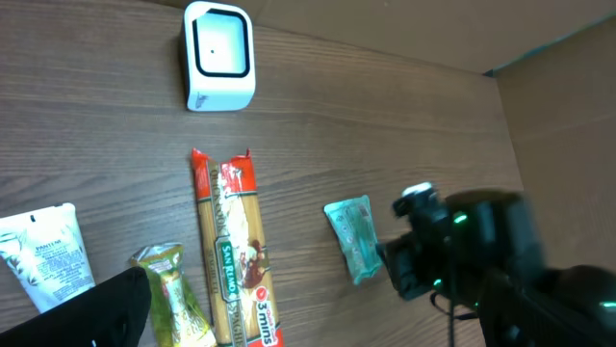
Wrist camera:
Input: How far should you strafe to line up with the green packet at 183,331 in mm?
Output: left 135 mm
Input: From fingertips to the tube at 43,255, what's the distance in mm?
Output: 337 mm
Input: Give the along-axis distance from the fingertip plane to the green packet at 183,331. Measure in mm.
Output: 155 mm
